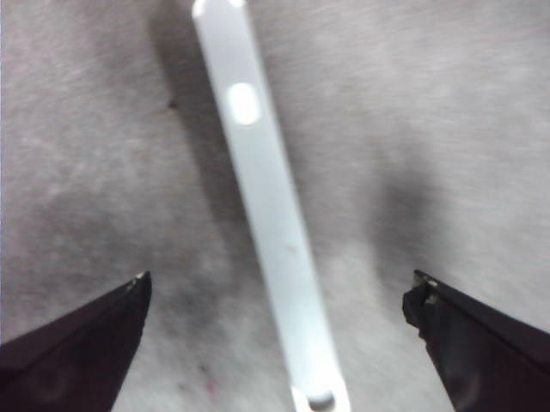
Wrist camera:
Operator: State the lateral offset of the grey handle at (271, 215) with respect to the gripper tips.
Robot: left by 4 mm
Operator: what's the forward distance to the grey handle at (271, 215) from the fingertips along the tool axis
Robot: 30 mm
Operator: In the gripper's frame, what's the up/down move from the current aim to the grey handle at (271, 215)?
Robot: up by 13 mm
